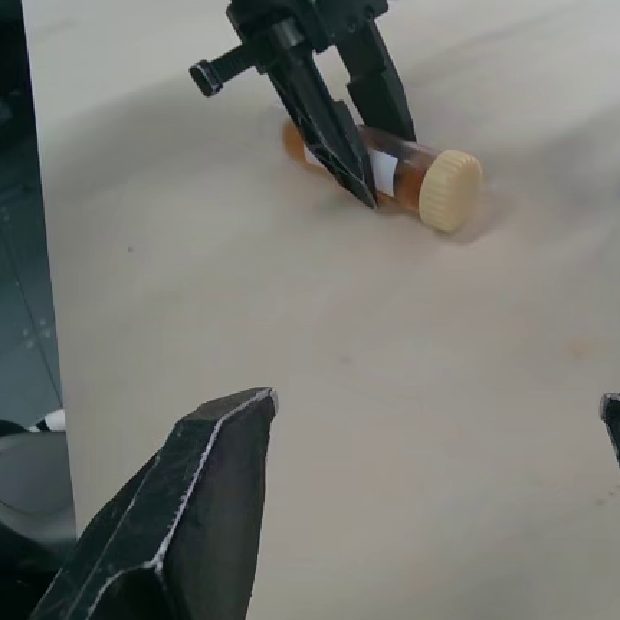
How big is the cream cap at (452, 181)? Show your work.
Real size ~ 3.5 cm
Endpoints: (437, 229), (462, 153)
Size in the image = sqrt((462 - 437)**2 + (229 - 153)**2) = 80 px
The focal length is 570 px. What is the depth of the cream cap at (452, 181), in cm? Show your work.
Distance from the camera = focal length * real size / size in the image = 570 * 3.5 / 80 = 24.9 cm
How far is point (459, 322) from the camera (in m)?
0.238
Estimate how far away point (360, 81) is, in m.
0.276
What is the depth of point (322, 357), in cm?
23.6
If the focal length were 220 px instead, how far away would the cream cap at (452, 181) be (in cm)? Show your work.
Distance from the camera = focal length * real size / size in the image = 220 * 3.5 / 80 = 9.6 cm
